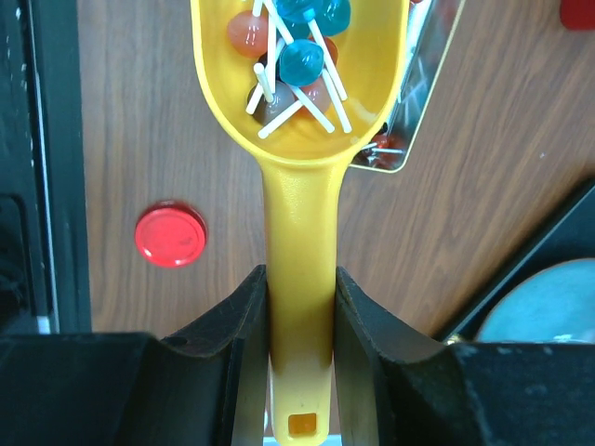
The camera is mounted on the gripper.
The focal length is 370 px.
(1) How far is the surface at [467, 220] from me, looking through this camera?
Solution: ~40.0 cm
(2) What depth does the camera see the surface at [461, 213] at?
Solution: ~39.4 cm
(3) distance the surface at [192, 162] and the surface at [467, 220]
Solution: ~29.1 cm
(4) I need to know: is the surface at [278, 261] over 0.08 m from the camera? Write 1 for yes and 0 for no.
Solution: 1
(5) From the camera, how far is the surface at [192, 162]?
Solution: ~31.6 cm
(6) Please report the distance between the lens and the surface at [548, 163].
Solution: ~38.5 cm
